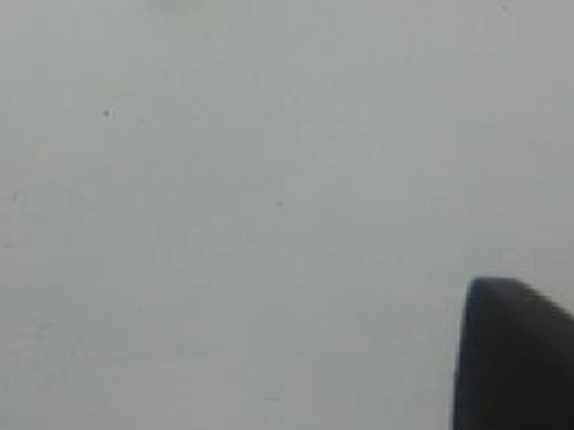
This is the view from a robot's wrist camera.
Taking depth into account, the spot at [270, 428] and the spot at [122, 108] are 15 centimeters apart.
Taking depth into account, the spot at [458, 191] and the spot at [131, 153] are 13 centimeters apart.
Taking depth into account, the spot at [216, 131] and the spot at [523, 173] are 12 centimeters apart.
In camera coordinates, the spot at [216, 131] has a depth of 45 centimeters.
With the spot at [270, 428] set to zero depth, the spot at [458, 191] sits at 7 centimeters.
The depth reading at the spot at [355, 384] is 39 centimeters.
